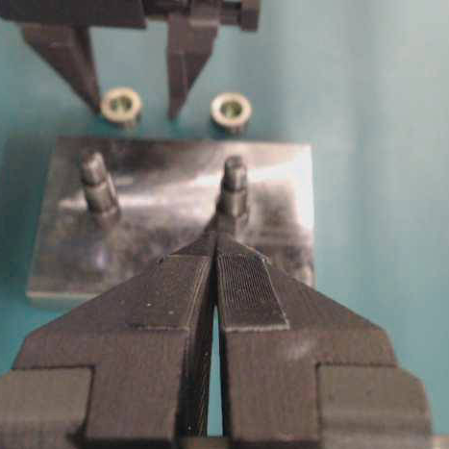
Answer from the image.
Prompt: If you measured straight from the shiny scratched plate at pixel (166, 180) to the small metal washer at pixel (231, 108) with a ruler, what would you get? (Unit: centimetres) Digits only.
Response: 7.7

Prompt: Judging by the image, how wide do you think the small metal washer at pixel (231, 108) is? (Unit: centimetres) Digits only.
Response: 2.5

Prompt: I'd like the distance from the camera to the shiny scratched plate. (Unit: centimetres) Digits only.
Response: 34.5

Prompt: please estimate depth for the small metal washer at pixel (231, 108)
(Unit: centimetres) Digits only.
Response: 39.2

